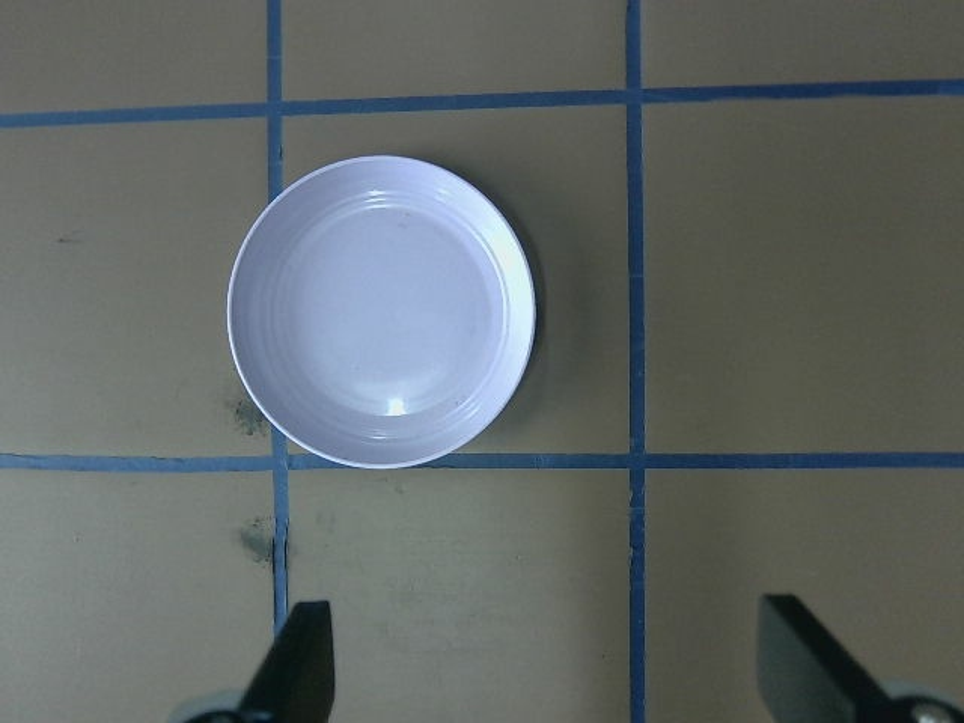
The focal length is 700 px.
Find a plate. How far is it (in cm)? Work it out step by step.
Position in the image: (380, 312)
Edge pixels: (366, 158), (397, 468)
Size in the image = √((397 - 366)² + (468 - 158)²) = 312 px
Actual size ≈ 19.8 cm
Depth = focal length · actual size / size in the image = 700 · 19.8 / 312 = 44.4 cm
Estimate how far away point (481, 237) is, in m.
0.451
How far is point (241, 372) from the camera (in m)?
0.444
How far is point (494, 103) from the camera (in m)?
0.460
